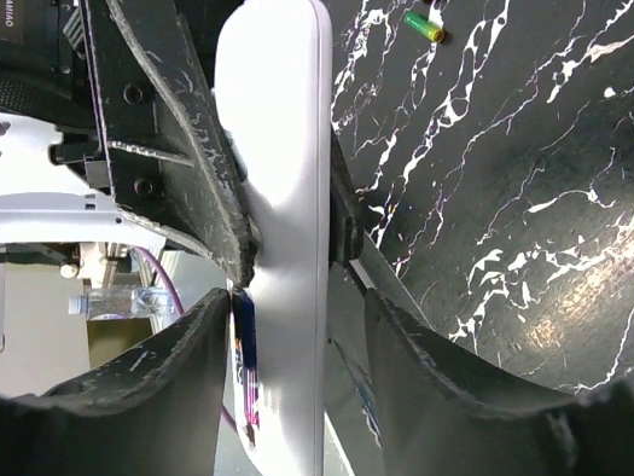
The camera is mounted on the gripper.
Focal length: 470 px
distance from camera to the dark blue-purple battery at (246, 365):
13.4 centimeters
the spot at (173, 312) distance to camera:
89.8 centimeters
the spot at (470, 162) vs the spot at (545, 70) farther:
The spot at (470, 162)
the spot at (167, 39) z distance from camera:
12.3 centimeters
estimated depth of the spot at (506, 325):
31.3 centimeters
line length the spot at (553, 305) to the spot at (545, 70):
14.6 centimeters
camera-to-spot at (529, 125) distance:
30.5 centimeters
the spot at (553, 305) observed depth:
28.8 centimeters
